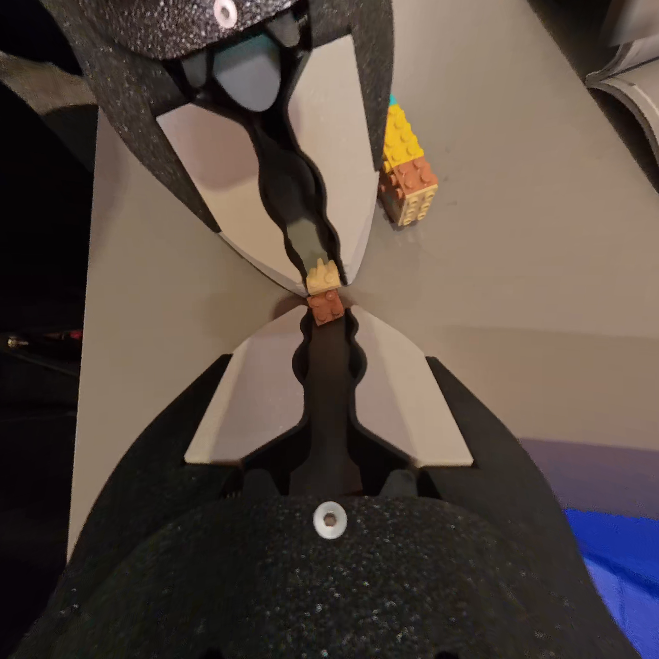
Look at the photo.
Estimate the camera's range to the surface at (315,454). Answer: Estimated at 5.6 in.
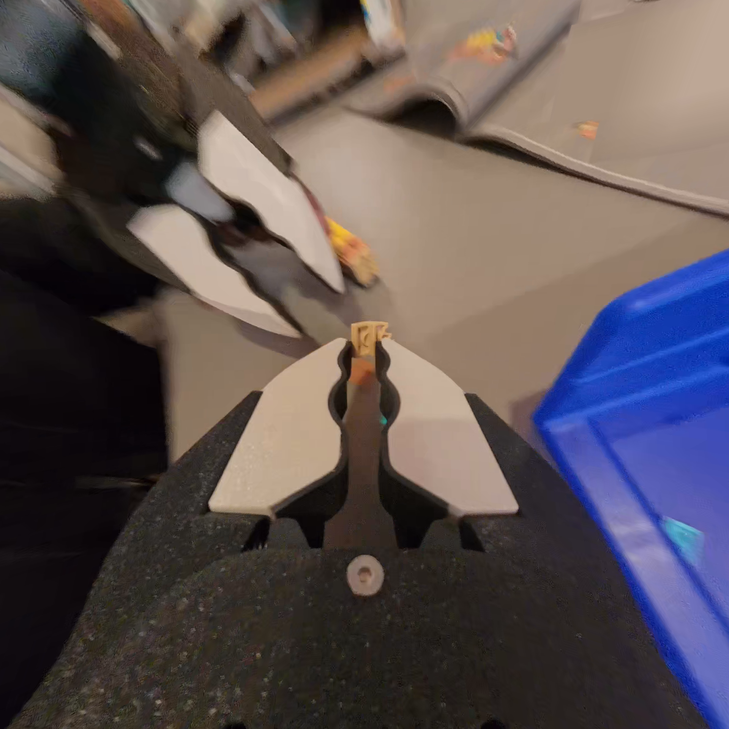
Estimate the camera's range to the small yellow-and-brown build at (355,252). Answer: Estimated at 7.6 in.
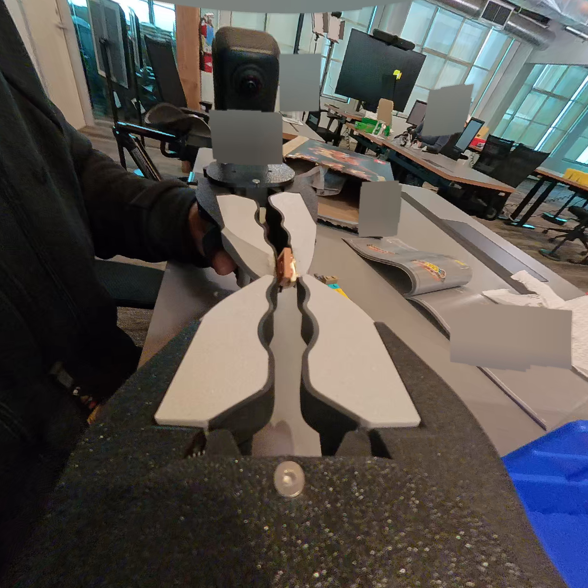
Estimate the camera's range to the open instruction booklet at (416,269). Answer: Estimated at 14.4 in.
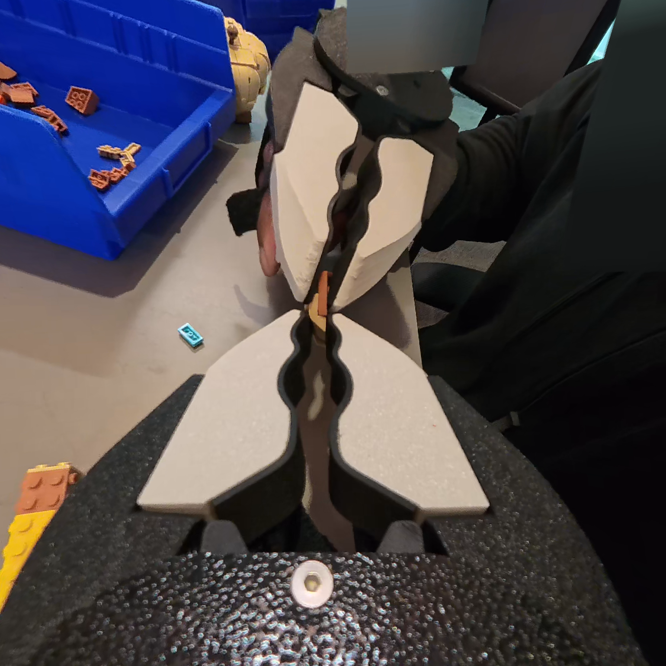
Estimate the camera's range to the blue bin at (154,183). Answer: Estimated at 9.3 in.
